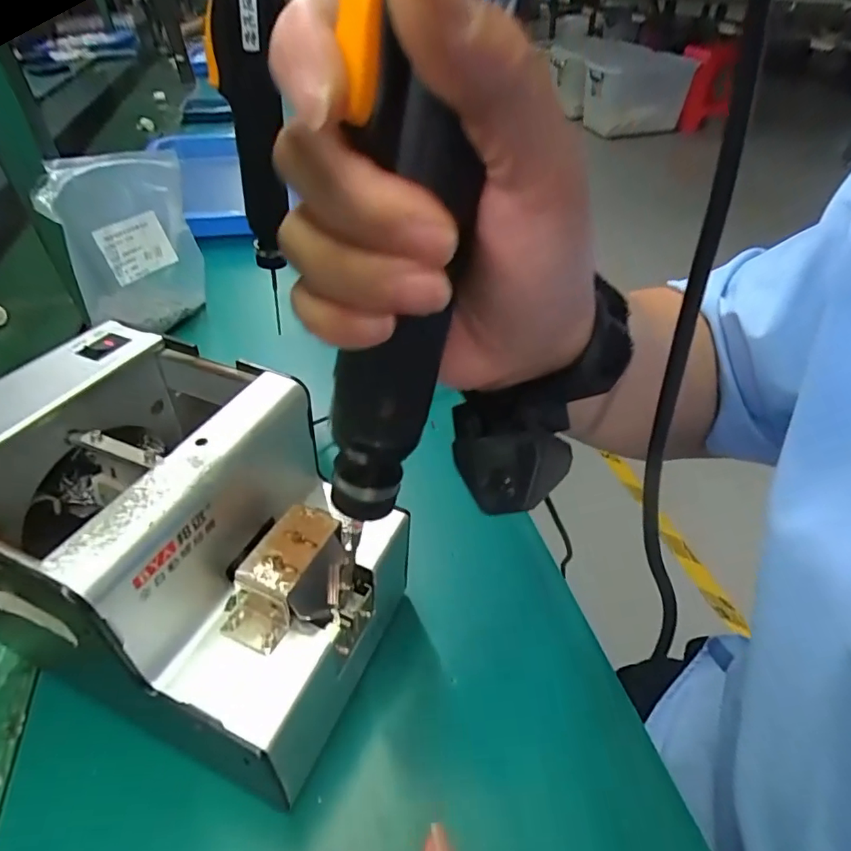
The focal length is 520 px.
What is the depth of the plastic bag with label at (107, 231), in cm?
51.7
